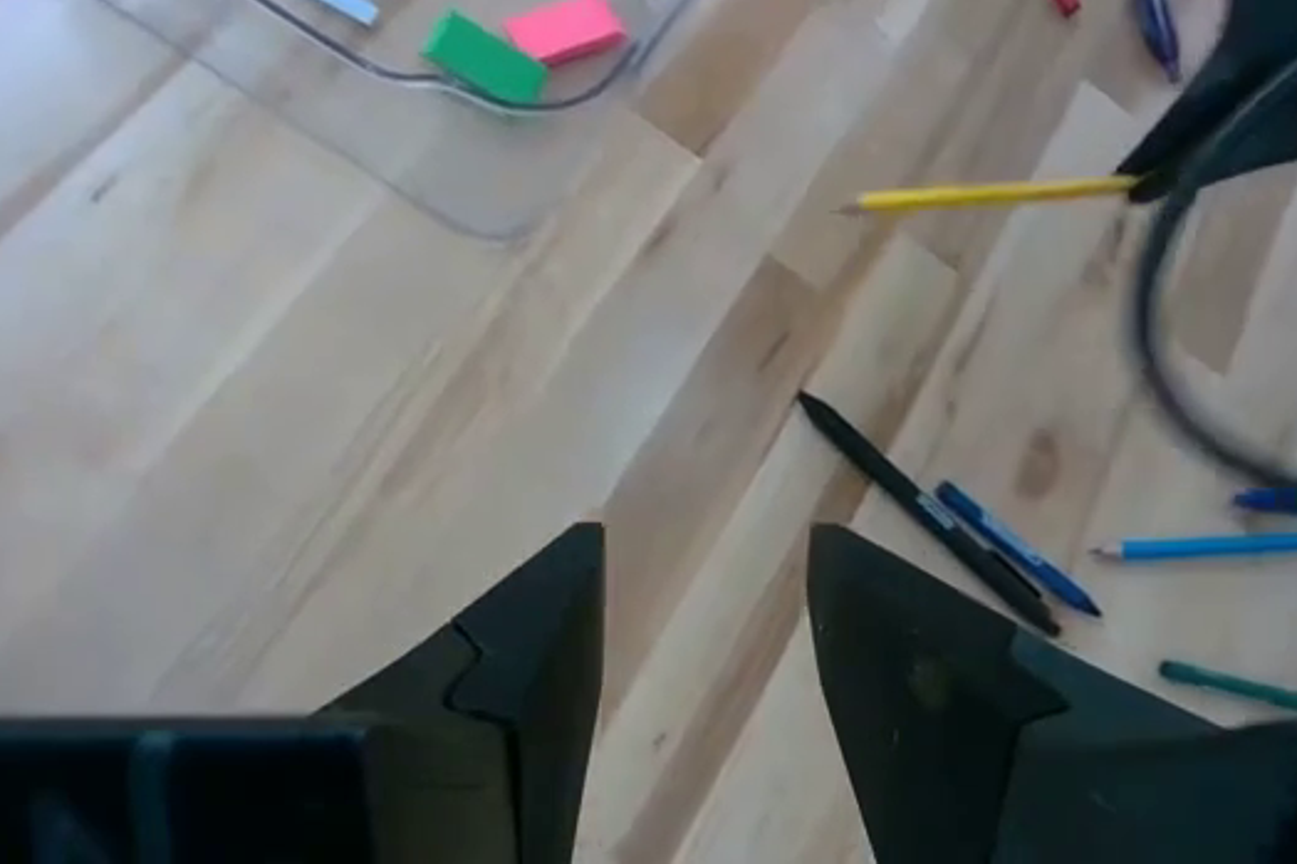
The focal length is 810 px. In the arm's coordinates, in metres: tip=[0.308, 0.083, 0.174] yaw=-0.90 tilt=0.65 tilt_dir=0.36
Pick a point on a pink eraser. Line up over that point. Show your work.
Pink eraser: at (568, 30)
Where the gripper would land: (559, 611)
Offset right in the image ≈ -0.005 m
Offset up in the image ≈ 0.231 m
Image right, in the arm's axes = (cos(yaw), sin(yaw)) = (cos(-0.90), sin(-0.90)) = (0.622, -0.783)
Image up, in the arm's axes = (-sin(yaw), cos(yaw)) = (0.783, 0.622)
Move = offset right × image right + offset up × image up = -0.005 × (0.622, -0.783) + 0.231 × (0.783, 0.622) = (0.178, 0.148) m
Target = tip + move = (0.308, 0.083) + (0.178, 0.148) = (0.486, 0.231) m
Length of the move = √(0.178² + 0.148²) = 0.231 m
Lined up before the move (within 0.02 m)? 0.231 ≥ 0.02, so no
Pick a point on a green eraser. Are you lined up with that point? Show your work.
Green eraser: at (469, 50)
Where the gripper would land: (559, 611)
Offset right in the image ≈ -0.045 m
Offset up in the image ≈ 0.216 m
Image right, in the arm's axes = (cos(yaw), sin(yaw)) = (cos(-0.90), sin(-0.90)) = (0.622, -0.783)
Image up, in the arm's axes = (-sin(yaw), cos(yaw)) = (0.783, 0.622)
Move = offset right × image right + offset up × image up = -0.045 × (0.622, -0.783) + 0.216 × (0.783, 0.622) = (0.141, 0.170) m
Target = tip + move = (0.308, 0.083) + (0.141, 0.170) = (0.449, 0.253) m
Length of the move = √(0.141² + 0.170²) = 0.221 m
Lined up (within 0.02 m)? 0.221 ≥ 0.02, so no
